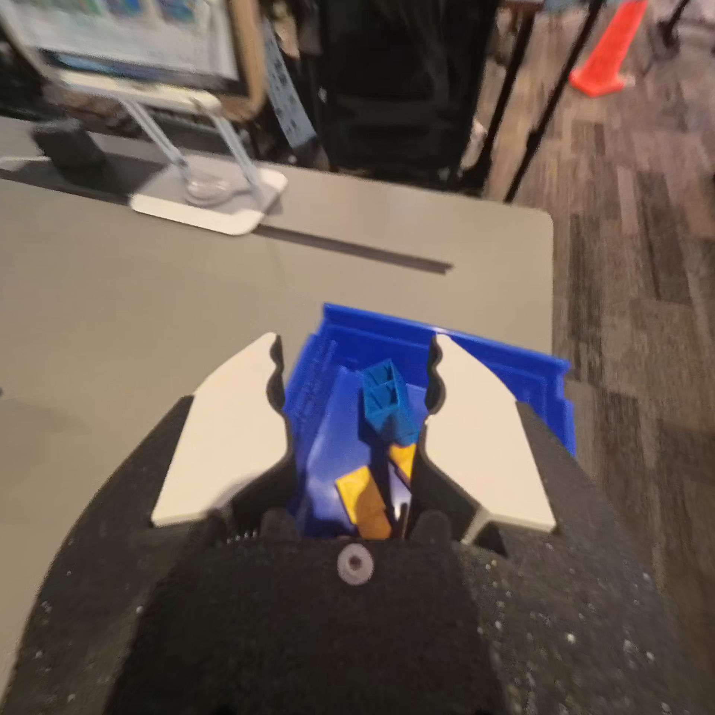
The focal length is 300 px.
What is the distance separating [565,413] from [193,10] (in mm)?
492

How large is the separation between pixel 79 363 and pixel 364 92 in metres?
1.069

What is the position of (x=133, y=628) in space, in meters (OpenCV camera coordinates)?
(-0.031, 0.038, 0.042)

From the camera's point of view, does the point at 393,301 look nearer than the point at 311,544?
No

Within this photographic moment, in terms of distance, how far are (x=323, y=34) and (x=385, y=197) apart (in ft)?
2.296

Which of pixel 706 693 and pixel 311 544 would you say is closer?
pixel 311 544

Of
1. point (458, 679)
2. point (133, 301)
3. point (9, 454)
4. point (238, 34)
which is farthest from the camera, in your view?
point (133, 301)

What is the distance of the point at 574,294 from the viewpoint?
52.22 inches

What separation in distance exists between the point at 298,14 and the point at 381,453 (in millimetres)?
2029

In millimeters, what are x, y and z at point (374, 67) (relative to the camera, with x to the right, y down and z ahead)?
(48, -845, 874)

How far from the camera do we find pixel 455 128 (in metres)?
1.007

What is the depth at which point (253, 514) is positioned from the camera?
66 mm

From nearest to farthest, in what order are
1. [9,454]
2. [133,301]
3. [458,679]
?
[458,679], [9,454], [133,301]

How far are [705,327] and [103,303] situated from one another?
1.965 meters

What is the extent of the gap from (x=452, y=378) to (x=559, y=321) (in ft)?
4.687

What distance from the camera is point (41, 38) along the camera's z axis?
1.144ft

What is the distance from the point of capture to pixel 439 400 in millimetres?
93

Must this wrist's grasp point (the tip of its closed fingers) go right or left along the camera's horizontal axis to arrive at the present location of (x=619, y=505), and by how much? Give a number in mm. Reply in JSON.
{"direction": "right", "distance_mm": 826}

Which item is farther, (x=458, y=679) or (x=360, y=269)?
(x=360, y=269)

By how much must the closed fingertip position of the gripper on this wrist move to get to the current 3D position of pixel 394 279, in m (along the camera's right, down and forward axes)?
(0.053, -0.101, 0.278)

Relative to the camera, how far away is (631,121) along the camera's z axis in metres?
1.979

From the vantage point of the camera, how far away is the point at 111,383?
0.352 metres

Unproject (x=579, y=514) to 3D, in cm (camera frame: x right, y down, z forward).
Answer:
(4.5, 3.2, 6.1)

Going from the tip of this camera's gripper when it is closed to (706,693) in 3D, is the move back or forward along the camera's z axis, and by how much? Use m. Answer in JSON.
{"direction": "forward", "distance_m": 0.606}

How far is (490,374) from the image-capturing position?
101mm

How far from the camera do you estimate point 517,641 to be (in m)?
0.042

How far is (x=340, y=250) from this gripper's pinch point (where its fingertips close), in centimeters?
34.1
